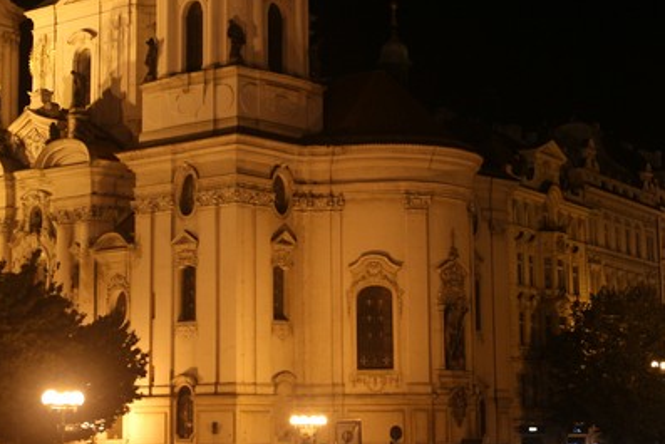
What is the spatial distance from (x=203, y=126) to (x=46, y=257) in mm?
10085

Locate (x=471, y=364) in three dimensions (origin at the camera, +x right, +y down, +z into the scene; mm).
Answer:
(5445, 5568, 68885)

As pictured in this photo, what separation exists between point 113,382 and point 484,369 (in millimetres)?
17228

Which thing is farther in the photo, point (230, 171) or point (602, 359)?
point (602, 359)

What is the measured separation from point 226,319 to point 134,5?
1721cm

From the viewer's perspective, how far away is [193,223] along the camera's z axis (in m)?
67.5

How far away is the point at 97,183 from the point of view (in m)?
71.6

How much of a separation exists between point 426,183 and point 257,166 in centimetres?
674

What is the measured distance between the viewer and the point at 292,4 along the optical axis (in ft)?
230

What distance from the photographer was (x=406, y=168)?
68539mm

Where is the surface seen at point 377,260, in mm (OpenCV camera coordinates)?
(1750, 1487, 67886)

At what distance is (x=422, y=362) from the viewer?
67.1m

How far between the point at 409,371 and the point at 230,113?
1200cm

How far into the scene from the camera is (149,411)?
67453 millimetres

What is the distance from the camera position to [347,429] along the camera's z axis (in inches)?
2590

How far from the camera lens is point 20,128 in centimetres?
7545

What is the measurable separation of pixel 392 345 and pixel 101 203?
13651 mm

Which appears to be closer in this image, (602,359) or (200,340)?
(200,340)

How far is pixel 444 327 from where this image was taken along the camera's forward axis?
222 ft

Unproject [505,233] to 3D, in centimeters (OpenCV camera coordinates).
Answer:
(755, 51, 7667)
